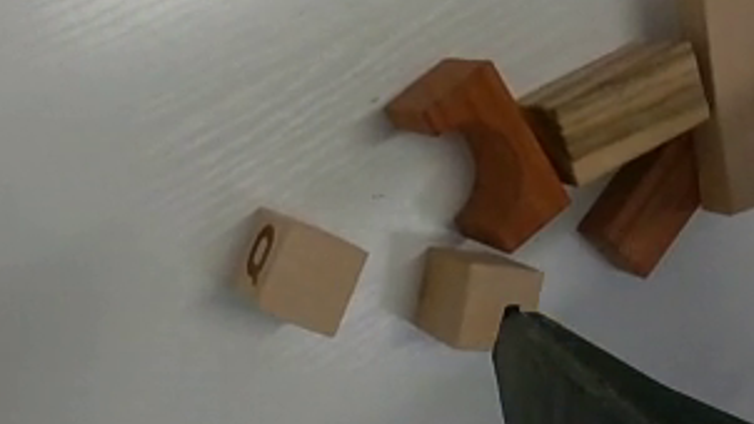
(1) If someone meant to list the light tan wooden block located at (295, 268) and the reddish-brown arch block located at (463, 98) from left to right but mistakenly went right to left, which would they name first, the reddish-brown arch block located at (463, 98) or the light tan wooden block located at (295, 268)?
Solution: the reddish-brown arch block
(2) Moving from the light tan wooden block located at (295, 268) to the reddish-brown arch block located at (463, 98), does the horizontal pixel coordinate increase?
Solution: yes
